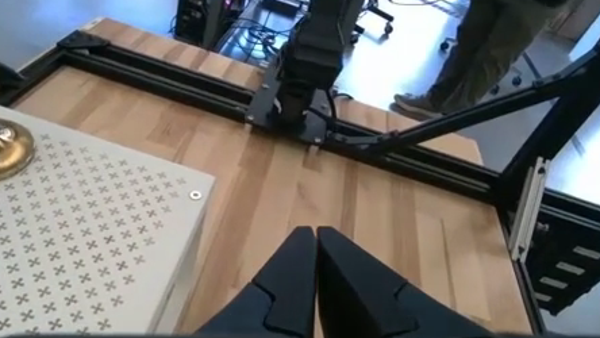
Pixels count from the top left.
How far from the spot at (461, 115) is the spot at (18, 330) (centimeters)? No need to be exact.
I'd say 62 centimeters.
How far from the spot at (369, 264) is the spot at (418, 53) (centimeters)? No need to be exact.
I'd say 391 centimeters.
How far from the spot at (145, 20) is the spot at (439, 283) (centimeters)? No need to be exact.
I'd say 278 centimeters.
